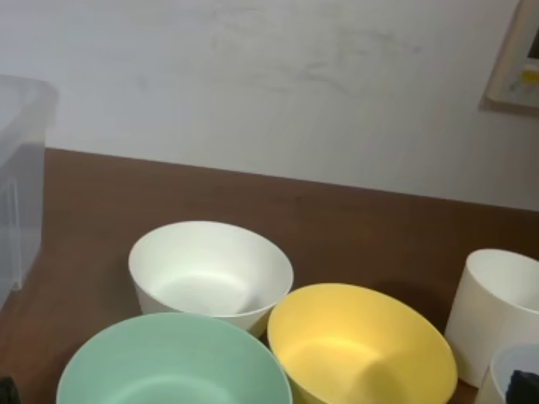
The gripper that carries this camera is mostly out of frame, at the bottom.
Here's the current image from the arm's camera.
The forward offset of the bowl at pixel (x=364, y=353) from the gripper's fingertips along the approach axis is 211 mm.
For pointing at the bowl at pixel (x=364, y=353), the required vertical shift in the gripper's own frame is down.
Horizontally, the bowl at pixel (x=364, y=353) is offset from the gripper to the right.
